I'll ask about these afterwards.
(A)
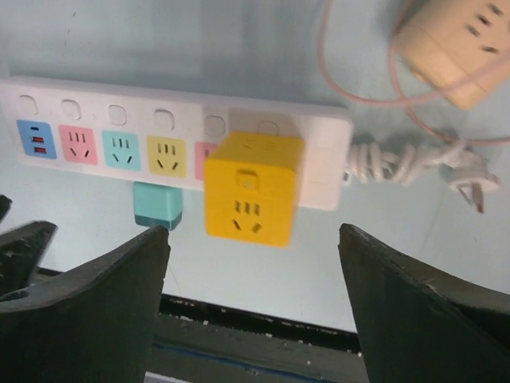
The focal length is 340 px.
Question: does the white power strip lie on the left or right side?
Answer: Left

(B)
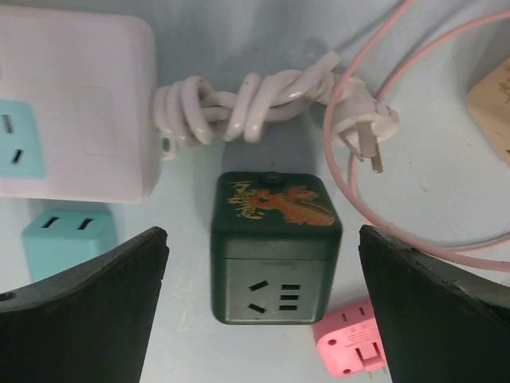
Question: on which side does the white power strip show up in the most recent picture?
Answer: Left

